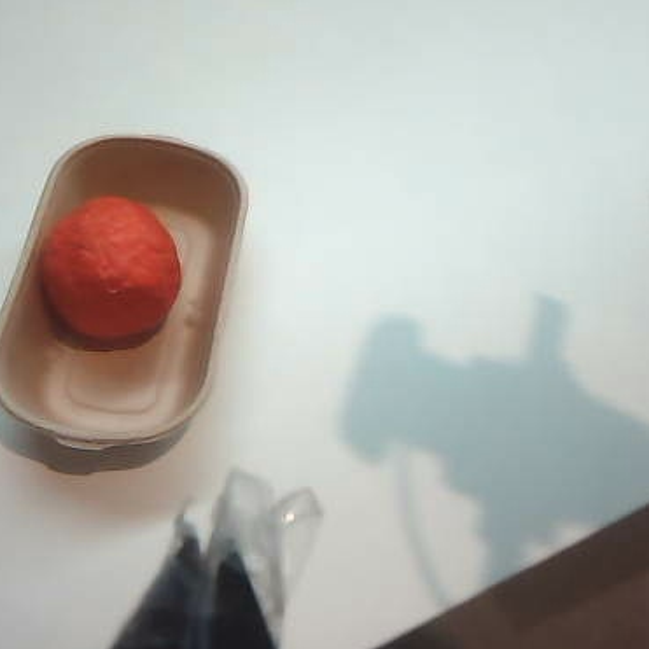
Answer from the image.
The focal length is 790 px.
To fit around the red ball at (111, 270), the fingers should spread three inches.
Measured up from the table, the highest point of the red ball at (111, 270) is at three inches.
